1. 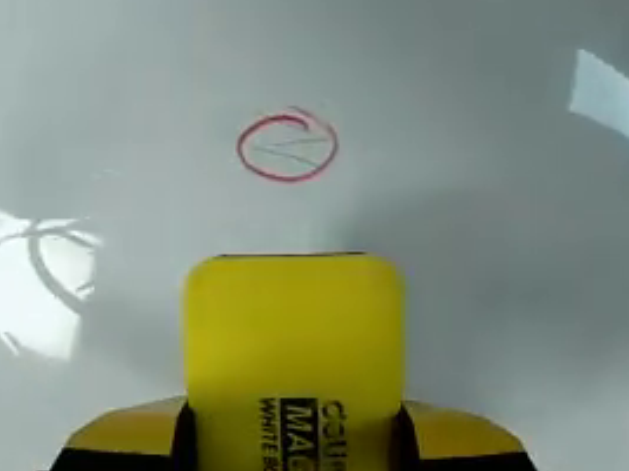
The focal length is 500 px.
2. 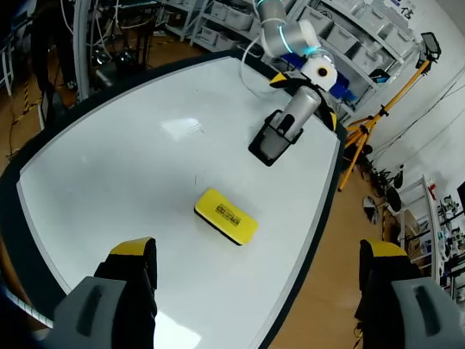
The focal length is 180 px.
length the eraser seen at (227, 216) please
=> 111 mm.
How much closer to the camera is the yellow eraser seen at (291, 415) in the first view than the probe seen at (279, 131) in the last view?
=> 279 mm.
